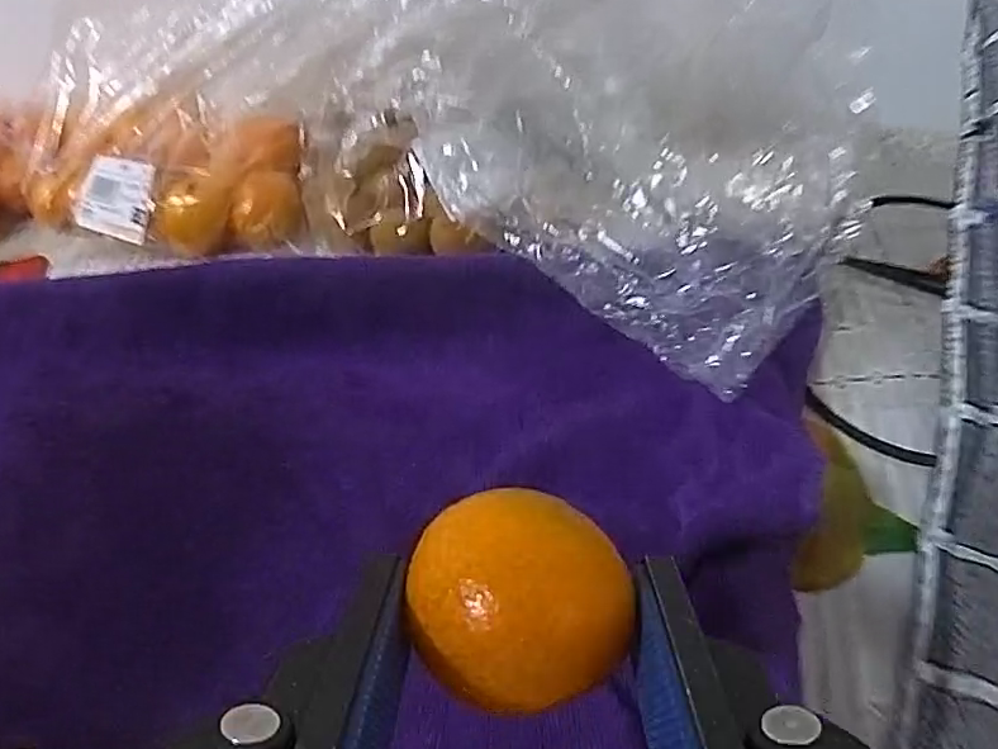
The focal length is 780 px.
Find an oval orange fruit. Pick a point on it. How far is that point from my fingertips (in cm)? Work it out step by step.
Where the fingertips would meet: pixel (522, 594), depth ≈ 12.9 cm
Oval orange fruit: pixel (521, 606), depth ≈ 10.2 cm
Forward = object depth - fingertip depth = 10.2 - 12.9 = -2.7 cm
Right of the fingertips ≈ 0.0 cm
Down from the fingertips ≈ -0.6 cm
Distance = √(forward² + right² + down²) = √((-2.7)² + 0.0² + (-0.6)²) = 2.8 cm
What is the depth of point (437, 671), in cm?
10.6
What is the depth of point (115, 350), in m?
0.277
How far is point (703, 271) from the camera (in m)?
0.226
